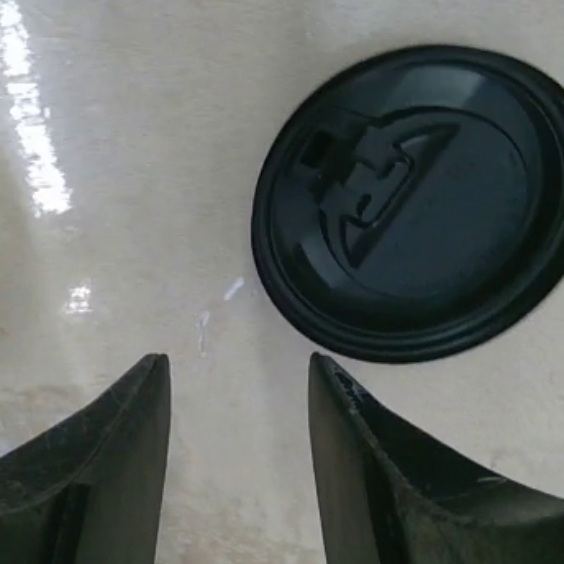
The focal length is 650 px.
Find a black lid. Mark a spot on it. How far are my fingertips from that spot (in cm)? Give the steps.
Where the fingertips would meet: at (238, 368), depth ≈ 14.9 cm
Black lid: at (425, 199), depth ≈ 18.1 cm
Ahead = object depth − fingertip depth = 18.1 − 14.9 = 3.2 cm
Right of the fingertips ≈ 5.2 cm
Down from the fingertips ≈ -4.3 cm
Straight-line distance = √(ahead² + right² + down²) = √(3.2² + 5.2² + (-4.3)²) = 7.5 cm
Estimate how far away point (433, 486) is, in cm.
7.4
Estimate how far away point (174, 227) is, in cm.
20.0
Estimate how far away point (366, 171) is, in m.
0.177
